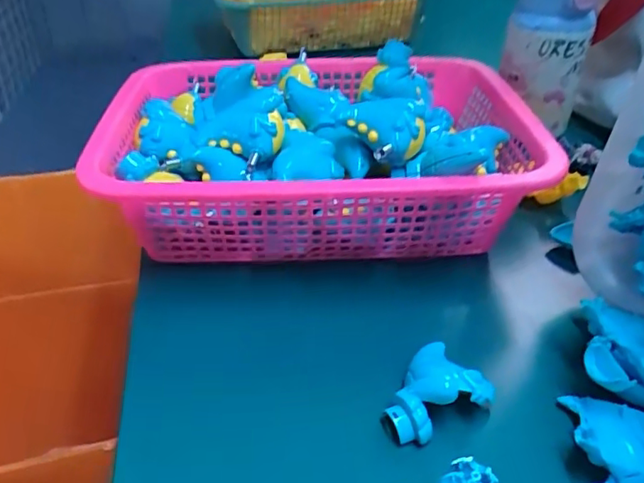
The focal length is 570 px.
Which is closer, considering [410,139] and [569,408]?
[569,408]

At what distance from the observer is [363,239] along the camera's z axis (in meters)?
0.424

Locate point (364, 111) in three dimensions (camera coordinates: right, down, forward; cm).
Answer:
(3.1, -9.5, 41.8)

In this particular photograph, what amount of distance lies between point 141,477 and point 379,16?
0.734 meters

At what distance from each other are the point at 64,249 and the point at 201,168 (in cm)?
44.3

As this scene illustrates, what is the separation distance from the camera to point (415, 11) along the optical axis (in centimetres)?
93.8

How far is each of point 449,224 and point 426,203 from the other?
3.3 centimetres

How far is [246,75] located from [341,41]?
52.5 cm

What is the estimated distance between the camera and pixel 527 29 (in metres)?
0.573

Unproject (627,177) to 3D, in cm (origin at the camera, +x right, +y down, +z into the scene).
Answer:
(20.4, -4.3, 38.6)

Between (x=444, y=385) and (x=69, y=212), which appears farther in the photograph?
(x=69, y=212)

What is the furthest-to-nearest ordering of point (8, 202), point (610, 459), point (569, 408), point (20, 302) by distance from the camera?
point (20, 302)
point (8, 202)
point (569, 408)
point (610, 459)

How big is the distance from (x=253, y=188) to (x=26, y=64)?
8.500 ft

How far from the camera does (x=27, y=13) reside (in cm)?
228.9

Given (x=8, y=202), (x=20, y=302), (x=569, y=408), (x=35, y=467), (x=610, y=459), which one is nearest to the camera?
(x=610, y=459)

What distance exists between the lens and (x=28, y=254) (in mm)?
758

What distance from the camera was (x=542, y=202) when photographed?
53.0 centimetres

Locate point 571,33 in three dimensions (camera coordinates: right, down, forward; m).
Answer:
(0.245, -0.204, 0.566)

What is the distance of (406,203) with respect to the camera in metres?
0.400

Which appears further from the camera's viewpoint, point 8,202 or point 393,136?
point 8,202

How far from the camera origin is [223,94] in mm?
478

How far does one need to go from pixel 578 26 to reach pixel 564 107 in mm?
82

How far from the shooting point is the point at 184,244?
42.9 cm
